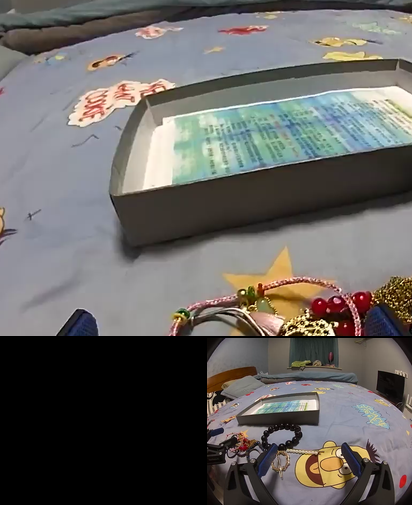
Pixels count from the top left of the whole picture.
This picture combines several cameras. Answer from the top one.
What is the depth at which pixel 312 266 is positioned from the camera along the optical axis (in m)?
0.153

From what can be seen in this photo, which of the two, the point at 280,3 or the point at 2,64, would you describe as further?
the point at 280,3

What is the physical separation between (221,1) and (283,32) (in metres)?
0.514

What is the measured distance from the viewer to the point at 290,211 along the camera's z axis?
7.07 inches

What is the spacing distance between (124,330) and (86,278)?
0.140ft

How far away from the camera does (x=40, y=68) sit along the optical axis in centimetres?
79.7

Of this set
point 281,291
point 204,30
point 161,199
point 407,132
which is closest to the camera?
point 281,291

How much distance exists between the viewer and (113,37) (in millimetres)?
978

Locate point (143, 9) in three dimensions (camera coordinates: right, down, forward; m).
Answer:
(-0.233, -0.582, 1.099)

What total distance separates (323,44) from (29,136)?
1.717 feet

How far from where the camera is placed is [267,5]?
3.636 feet

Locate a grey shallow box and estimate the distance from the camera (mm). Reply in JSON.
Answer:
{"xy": [317, 197], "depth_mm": 176}

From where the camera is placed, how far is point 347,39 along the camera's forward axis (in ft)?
1.998

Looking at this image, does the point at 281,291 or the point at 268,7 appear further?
the point at 268,7

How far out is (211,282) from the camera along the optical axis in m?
0.156

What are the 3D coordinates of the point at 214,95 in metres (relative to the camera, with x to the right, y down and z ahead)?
(0.008, -0.075, 0.337)

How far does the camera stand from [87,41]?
0.996 metres

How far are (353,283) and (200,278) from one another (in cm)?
7.7
